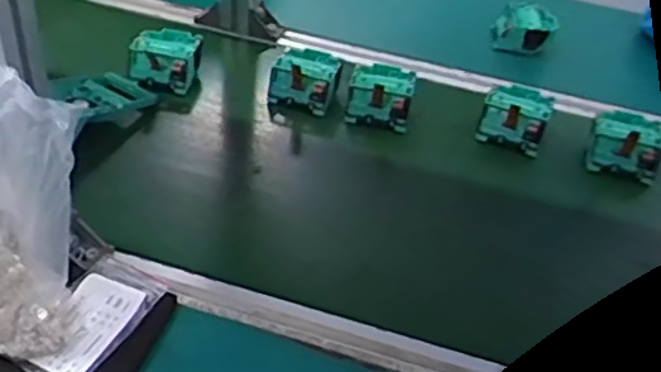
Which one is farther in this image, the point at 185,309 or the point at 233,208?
the point at 233,208

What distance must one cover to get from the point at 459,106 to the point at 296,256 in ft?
0.87

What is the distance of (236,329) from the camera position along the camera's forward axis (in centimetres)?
59.3

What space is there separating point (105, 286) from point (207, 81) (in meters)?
0.34

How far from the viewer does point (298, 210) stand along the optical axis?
2.575ft

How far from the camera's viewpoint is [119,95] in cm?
81.0

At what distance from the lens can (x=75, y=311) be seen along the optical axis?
0.59 meters

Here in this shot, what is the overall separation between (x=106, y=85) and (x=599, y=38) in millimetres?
654

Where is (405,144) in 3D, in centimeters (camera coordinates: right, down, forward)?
(8.2, -4.5, 80.6)

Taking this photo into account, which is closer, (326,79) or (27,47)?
(27,47)

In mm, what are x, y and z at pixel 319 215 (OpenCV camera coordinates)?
(-12, 32, 784)

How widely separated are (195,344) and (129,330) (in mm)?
52

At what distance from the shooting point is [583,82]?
3.380 ft

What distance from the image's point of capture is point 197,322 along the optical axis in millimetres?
588

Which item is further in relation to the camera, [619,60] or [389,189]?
[619,60]

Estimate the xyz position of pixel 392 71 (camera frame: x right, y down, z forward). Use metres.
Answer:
(0.071, -0.132, 0.842)

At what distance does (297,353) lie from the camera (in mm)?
586

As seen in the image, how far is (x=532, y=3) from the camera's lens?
100.1cm

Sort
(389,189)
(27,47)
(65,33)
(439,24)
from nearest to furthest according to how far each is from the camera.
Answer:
(27,47)
(389,189)
(439,24)
(65,33)

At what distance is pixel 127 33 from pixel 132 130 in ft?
1.53

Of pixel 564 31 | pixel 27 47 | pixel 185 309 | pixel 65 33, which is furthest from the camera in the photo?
pixel 65 33

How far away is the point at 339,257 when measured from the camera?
0.79 meters

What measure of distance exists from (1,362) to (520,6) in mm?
768
